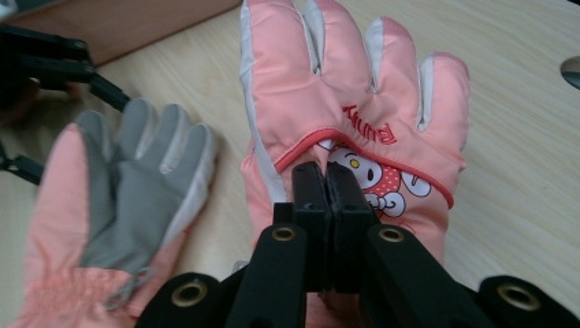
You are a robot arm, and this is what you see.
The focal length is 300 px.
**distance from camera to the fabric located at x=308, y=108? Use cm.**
11.2 cm

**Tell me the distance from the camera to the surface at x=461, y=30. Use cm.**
30.1 cm

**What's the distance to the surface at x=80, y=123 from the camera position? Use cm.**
24.4 cm

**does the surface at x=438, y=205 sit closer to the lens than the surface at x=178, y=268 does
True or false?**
True

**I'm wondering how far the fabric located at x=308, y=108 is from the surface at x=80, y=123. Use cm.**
22.4 cm

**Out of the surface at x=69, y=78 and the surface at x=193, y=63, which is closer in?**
The surface at x=69, y=78

